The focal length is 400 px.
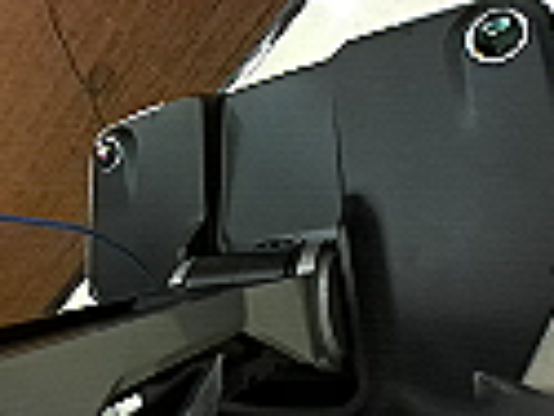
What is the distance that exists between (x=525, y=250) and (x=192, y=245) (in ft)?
1.280

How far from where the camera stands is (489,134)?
0.385 metres

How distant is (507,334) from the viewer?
1.127ft

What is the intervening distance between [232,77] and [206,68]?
0.266ft

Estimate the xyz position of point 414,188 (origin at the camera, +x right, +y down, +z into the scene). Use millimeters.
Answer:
(140, -20, 404)

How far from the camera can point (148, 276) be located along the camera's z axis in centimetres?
57.3

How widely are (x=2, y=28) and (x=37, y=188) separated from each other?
0.530m

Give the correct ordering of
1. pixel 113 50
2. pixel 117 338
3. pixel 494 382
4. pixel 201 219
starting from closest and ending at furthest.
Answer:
pixel 494 382 < pixel 117 338 < pixel 201 219 < pixel 113 50

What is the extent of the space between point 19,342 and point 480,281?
13.87 inches

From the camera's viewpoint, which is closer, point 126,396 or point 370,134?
point 126,396

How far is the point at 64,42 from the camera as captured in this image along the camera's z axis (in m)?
1.125

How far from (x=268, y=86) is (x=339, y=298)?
0.342 metres

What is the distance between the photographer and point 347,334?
37.6 centimetres

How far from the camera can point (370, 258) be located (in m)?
0.402

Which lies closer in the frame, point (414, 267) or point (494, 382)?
point (494, 382)

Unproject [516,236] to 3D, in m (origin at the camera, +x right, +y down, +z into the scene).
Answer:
(0.218, 0.026, 0.360)

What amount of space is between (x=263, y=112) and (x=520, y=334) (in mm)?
410

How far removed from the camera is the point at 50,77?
114.1 cm

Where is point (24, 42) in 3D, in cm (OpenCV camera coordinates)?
(-74.4, -49.2, 119.9)

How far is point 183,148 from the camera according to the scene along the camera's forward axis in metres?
0.580

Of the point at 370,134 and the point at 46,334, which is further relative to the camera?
the point at 370,134

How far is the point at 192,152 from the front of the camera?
571 mm

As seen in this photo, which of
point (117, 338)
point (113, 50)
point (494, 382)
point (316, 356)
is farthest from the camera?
point (113, 50)
